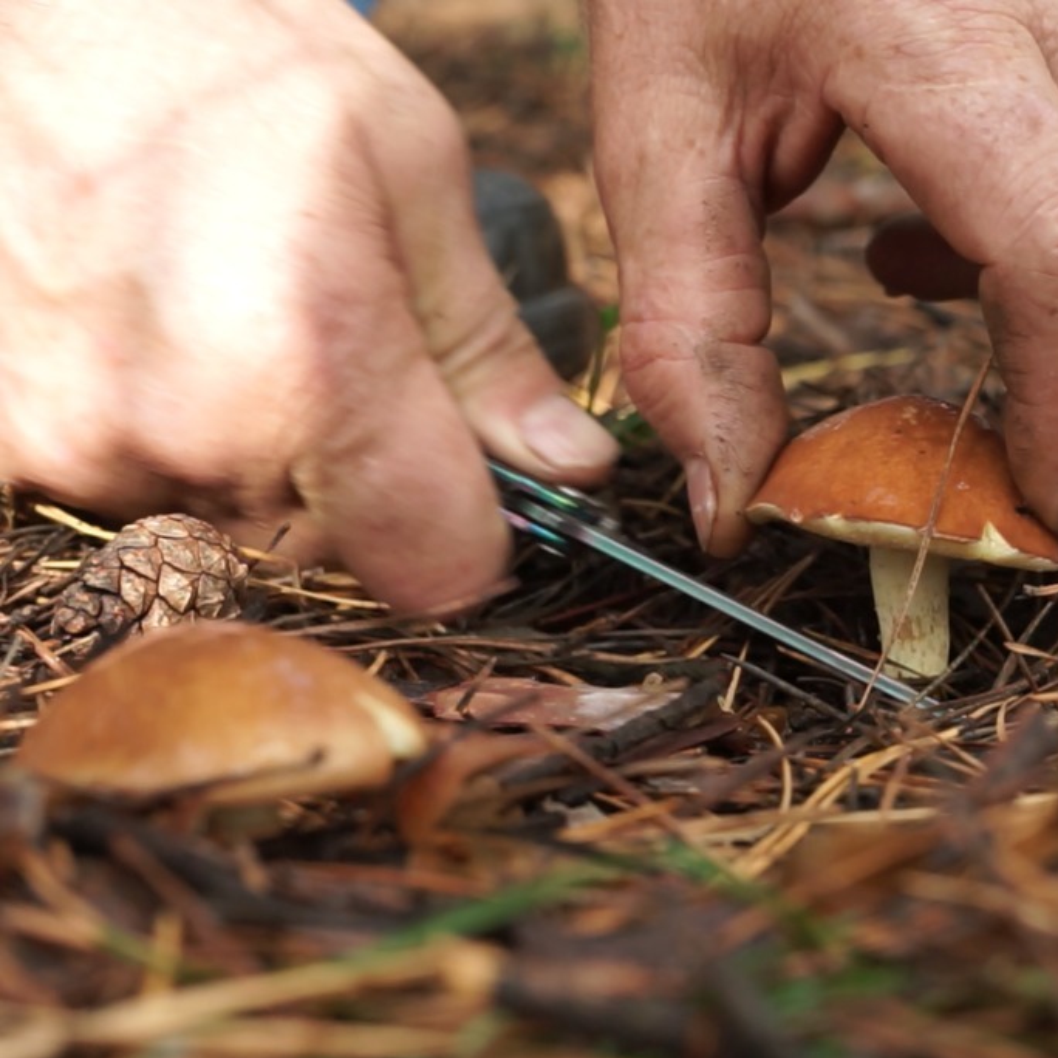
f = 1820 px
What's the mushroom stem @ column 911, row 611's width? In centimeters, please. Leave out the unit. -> 1.1
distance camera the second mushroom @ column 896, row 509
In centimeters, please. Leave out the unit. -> 26.6
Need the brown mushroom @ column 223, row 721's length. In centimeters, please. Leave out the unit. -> 4.4
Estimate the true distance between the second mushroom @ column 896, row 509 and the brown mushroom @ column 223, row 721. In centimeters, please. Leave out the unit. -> 10.4
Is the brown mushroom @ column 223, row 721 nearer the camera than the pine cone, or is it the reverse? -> brown mushroom
